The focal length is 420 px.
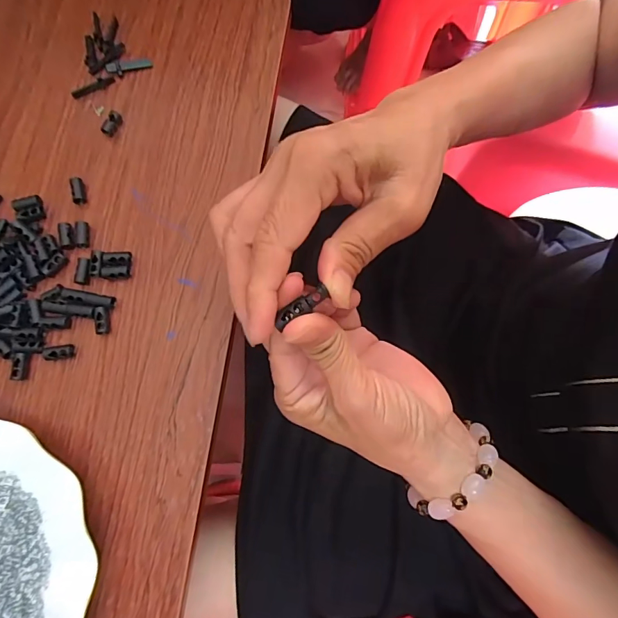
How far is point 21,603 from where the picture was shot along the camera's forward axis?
0.246 m

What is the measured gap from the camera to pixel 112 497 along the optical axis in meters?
0.271

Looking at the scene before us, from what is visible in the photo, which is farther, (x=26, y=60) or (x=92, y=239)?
(x=26, y=60)

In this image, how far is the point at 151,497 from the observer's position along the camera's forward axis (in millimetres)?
270

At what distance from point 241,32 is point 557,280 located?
13.14 inches

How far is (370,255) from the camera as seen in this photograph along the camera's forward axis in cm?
19.9

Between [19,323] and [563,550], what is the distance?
37.0cm

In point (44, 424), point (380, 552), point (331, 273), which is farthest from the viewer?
point (380, 552)

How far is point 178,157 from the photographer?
1.075 ft

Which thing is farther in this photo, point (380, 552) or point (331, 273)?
point (380, 552)

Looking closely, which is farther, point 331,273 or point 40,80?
point 40,80

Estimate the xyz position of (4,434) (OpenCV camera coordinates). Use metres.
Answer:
(-0.189, 0.078, 0.262)

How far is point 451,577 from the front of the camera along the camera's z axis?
0.353 meters

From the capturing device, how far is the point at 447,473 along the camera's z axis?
8.74 inches

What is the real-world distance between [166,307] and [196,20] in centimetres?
24.8

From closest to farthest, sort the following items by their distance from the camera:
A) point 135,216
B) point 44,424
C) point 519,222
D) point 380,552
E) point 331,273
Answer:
point 331,273 → point 44,424 → point 135,216 → point 380,552 → point 519,222

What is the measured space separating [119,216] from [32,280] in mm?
75

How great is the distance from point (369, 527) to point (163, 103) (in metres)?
0.386

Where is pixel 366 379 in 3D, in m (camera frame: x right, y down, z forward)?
(0.028, 0.034, 0.203)

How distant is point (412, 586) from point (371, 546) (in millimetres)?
44

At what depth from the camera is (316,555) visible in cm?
34.2

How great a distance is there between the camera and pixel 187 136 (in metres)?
0.331

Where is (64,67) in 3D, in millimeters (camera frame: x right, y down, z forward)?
(-205, -203, 353)
